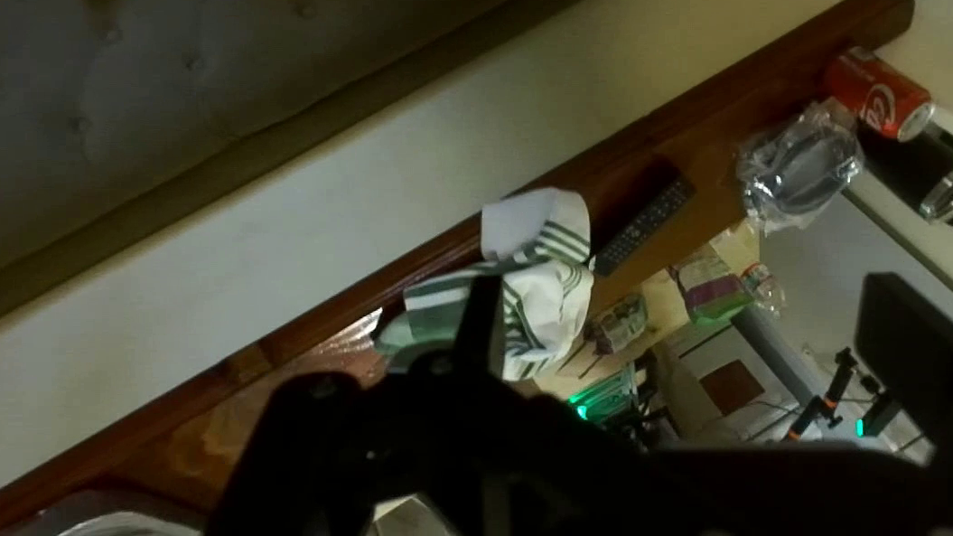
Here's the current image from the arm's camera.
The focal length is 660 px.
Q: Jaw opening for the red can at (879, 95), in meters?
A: About 0.066 m
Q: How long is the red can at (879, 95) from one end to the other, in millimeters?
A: About 132 mm
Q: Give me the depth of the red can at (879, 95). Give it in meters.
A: About 0.756 m
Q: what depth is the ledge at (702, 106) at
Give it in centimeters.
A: About 76.5 cm
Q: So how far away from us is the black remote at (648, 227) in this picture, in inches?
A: About 31.7 in
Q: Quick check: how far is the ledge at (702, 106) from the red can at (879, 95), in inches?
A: About 7.9 in
